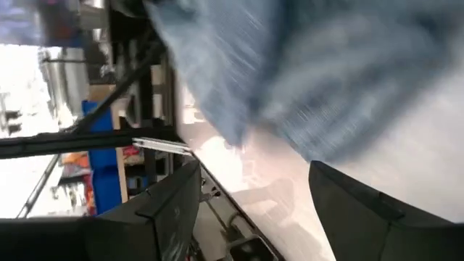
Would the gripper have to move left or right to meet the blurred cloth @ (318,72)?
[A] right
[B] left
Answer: A
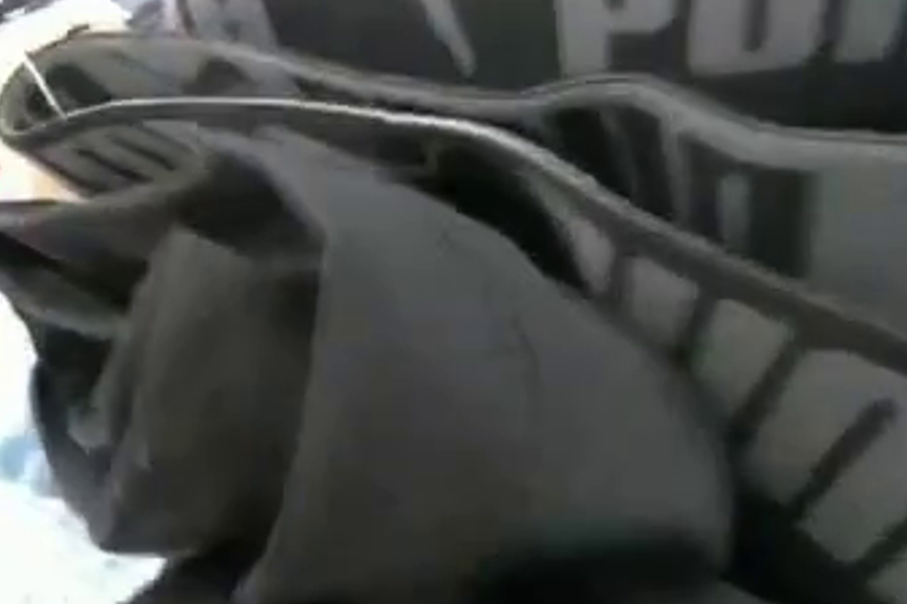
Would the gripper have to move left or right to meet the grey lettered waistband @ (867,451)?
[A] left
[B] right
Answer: B
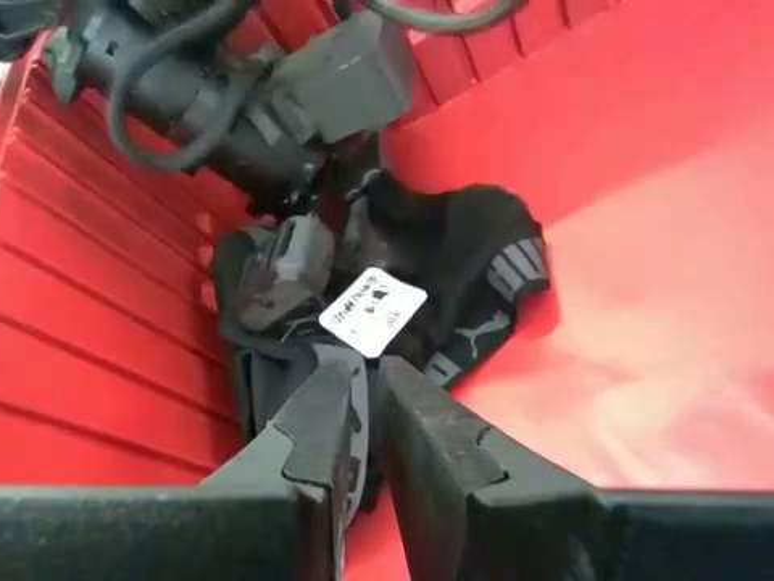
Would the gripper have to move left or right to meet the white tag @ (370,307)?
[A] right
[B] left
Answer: A
